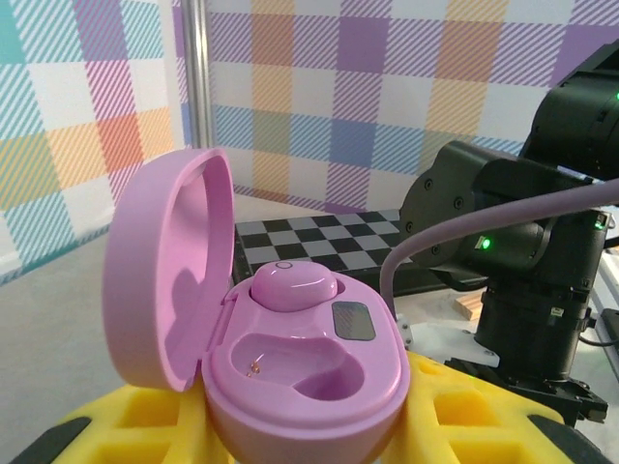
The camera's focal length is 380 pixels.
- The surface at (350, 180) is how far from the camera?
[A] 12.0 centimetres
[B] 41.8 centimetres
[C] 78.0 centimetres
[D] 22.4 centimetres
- [C]
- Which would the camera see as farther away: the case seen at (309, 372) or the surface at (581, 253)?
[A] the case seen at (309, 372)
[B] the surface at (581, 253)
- [B]
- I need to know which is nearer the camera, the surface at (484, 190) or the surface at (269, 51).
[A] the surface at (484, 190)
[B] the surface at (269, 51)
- [A]
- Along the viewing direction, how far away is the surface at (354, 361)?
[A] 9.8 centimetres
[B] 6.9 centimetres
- [B]
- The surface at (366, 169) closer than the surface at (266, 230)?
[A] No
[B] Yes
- [A]
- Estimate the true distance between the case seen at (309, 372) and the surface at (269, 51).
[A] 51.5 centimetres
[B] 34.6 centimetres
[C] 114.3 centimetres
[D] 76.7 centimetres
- [D]
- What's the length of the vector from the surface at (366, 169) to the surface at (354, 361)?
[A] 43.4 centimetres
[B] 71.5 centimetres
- [B]
